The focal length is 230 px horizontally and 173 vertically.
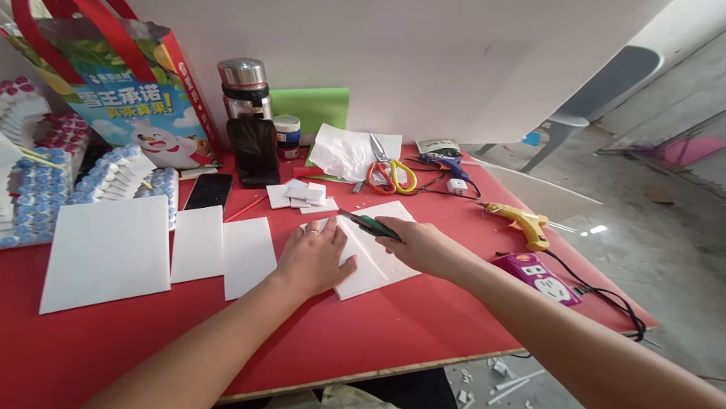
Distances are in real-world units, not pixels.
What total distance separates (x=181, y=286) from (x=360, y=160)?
0.443 m

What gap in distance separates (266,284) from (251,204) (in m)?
0.225

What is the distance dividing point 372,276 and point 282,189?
0.872 feet

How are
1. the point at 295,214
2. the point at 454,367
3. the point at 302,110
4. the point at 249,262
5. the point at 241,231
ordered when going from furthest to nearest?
the point at 454,367
the point at 302,110
the point at 295,214
the point at 241,231
the point at 249,262

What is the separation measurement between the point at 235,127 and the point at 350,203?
2.109 ft

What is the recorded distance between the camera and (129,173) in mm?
314

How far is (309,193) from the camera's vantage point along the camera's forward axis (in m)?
0.431

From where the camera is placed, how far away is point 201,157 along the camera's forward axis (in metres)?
0.415

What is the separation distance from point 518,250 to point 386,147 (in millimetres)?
367

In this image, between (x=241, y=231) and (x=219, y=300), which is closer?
(x=219, y=300)

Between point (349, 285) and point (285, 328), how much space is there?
11.0cm

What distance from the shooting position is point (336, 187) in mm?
491

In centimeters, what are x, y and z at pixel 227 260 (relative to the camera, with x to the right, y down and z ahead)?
(-20.4, 11.3, 31.4)

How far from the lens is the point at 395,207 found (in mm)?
477

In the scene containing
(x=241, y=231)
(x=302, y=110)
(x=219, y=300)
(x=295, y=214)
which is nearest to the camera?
(x=219, y=300)

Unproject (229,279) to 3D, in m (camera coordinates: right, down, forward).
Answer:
(-0.189, 0.141, 0.295)

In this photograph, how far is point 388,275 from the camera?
1.166ft

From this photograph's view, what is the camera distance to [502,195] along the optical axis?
59.2cm

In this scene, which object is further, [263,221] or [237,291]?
[263,221]

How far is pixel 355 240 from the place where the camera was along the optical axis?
1.256 ft

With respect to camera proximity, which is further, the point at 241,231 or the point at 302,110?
the point at 302,110

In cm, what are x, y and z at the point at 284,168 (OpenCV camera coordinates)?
(-17.7, -10.7, 50.2)

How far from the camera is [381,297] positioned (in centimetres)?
33.1
